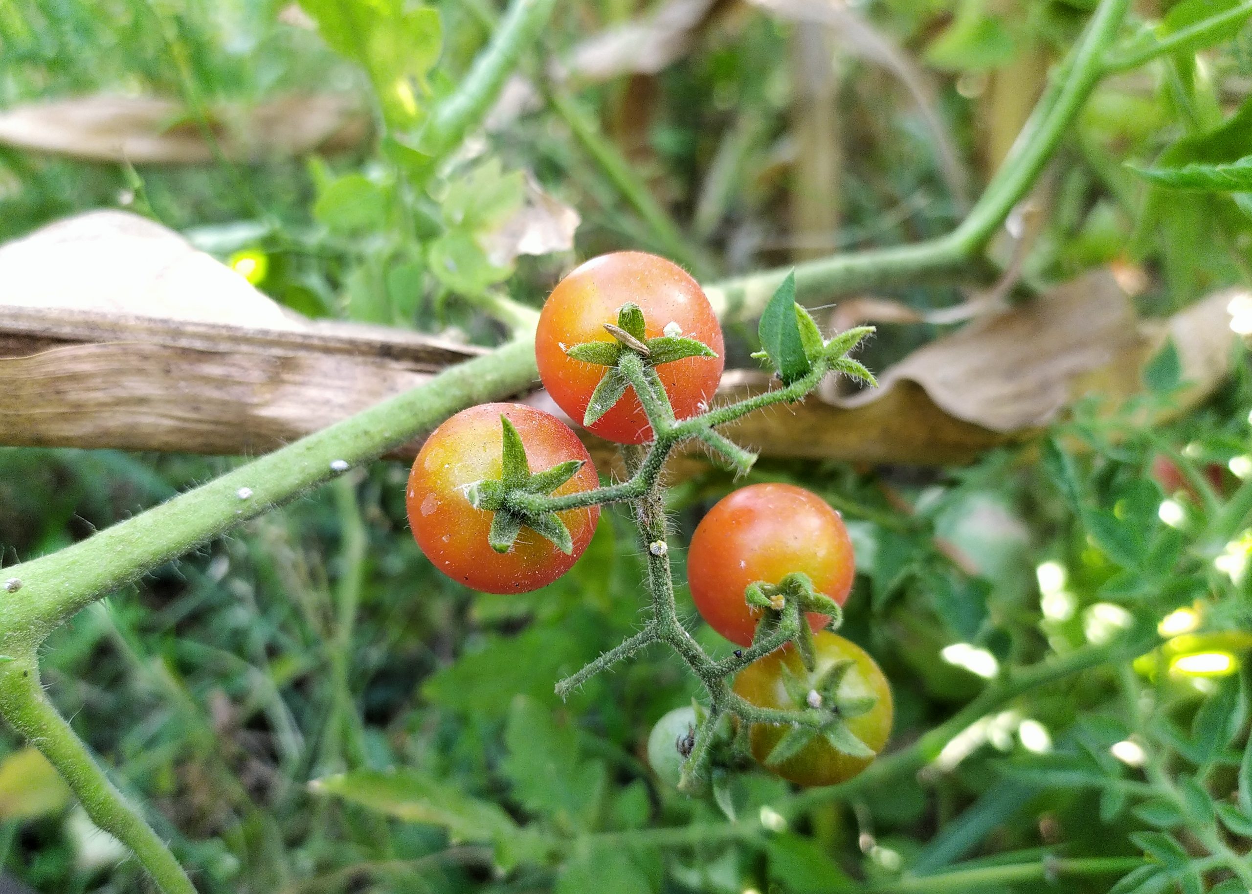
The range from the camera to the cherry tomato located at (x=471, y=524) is 11.0 cm.
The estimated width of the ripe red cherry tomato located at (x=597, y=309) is 2.0 cm.
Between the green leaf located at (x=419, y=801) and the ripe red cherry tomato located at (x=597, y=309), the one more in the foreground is the ripe red cherry tomato.
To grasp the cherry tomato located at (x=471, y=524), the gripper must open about 2.0 cm.
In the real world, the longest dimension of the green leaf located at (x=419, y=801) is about 3.2 cm.
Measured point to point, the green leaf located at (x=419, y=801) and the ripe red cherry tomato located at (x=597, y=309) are 8.8 cm apart.
